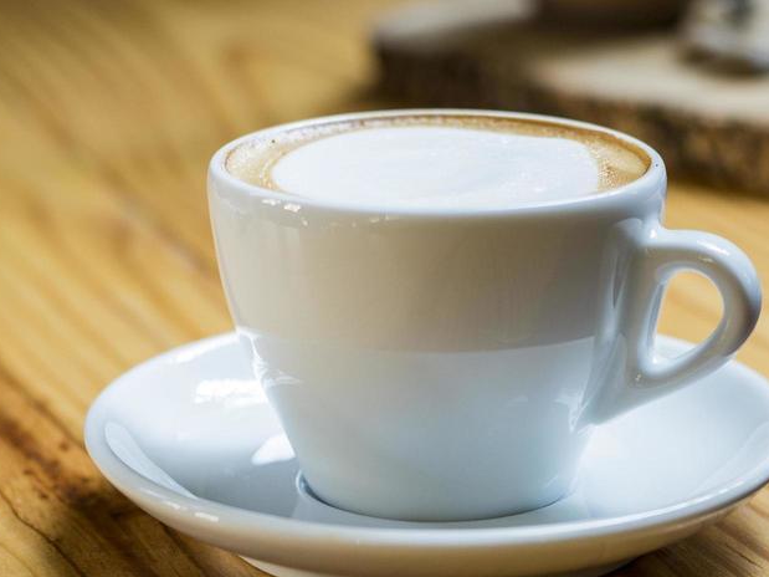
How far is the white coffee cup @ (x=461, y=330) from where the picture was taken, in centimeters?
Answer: 46.8
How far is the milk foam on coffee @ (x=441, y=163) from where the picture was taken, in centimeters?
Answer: 48.9
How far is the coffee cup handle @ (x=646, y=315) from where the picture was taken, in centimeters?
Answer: 49.5
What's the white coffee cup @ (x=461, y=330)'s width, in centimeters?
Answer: 8.0
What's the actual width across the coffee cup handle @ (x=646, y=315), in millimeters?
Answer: 26
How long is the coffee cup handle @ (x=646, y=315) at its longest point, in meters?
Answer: 0.044
